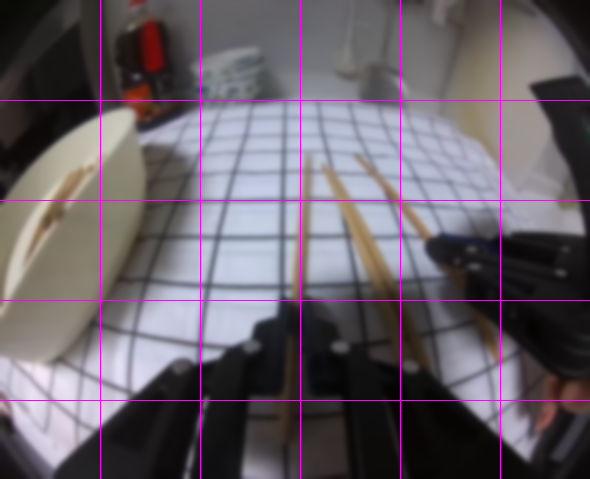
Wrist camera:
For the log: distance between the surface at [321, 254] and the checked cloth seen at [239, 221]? around 6.6 cm
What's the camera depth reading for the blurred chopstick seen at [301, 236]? around 16.0 cm
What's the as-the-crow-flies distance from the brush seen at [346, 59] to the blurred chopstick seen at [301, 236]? around 37.3 cm
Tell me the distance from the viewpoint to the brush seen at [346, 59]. around 30.0 cm
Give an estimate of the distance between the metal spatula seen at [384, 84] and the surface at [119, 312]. around 43.4 cm
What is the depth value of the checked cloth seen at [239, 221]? around 16.7 cm
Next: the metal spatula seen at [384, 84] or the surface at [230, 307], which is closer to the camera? the surface at [230, 307]
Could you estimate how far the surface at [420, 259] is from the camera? around 15.0 cm
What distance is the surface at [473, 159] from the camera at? around 25.8 cm
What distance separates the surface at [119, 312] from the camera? around 11.5 cm
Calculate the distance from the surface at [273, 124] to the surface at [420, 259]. around 23.1 cm
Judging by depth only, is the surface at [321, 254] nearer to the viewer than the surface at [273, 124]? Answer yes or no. yes
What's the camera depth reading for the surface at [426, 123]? around 27.6 cm
